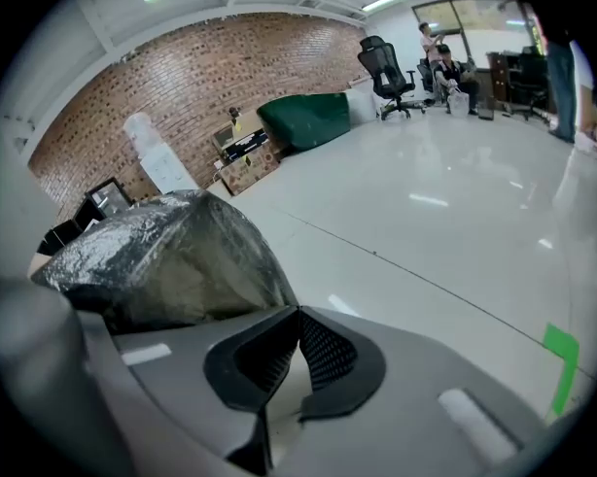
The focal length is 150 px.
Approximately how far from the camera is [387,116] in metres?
1.679

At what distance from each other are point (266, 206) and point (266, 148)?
98.8cm

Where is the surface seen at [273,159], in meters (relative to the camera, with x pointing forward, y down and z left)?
(1.508, -0.880, 0.279)

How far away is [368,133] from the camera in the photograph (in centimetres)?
122.8

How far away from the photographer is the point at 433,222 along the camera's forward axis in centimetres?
30.9

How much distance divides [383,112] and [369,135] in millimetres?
1124

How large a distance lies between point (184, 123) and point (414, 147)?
218.7 centimetres

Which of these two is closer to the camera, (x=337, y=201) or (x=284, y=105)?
(x=337, y=201)

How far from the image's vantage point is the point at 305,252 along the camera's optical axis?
0.445m

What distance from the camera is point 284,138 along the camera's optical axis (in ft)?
5.279

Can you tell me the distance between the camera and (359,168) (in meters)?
0.708

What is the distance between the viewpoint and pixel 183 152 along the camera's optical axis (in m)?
1.272

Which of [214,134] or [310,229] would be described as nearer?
[310,229]

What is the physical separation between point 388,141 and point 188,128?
2028 millimetres

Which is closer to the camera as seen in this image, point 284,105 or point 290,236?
point 290,236

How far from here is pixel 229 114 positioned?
4.456ft

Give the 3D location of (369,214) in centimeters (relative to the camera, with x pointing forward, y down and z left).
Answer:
(43.8, -7.7, -22.9)
